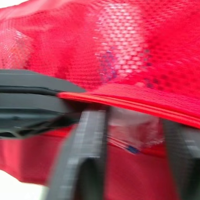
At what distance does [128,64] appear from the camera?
0.363ft

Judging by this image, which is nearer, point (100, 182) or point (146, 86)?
point (100, 182)

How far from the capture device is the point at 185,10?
112 mm

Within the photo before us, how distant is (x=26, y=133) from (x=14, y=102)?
0.065ft

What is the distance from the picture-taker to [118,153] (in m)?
0.104

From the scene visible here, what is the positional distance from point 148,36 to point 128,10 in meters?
0.028

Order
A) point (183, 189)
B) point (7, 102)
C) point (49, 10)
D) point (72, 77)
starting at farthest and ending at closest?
point (49, 10) → point (72, 77) → point (7, 102) → point (183, 189)

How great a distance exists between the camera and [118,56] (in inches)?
4.55

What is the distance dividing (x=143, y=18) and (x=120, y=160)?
0.093 metres

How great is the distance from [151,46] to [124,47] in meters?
0.017

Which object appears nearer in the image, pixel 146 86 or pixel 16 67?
pixel 146 86

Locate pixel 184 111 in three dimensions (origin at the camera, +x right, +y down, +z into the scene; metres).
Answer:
(0.029, 0.004, 0.060)

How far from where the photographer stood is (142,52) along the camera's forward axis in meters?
0.111

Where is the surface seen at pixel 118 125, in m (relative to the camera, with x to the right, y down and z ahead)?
(0.010, 0.013, 0.095)

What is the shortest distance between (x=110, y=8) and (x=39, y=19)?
77 millimetres

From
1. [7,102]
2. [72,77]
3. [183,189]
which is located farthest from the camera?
[72,77]

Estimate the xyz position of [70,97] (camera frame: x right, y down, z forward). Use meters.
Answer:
(-0.014, -0.001, 0.085)

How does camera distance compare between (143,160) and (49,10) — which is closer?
(143,160)

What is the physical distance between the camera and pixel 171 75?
0.310 feet

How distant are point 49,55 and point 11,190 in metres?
0.111

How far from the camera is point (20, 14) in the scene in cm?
19.0

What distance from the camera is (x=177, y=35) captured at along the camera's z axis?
10.9cm

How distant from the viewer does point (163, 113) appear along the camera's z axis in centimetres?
6.1
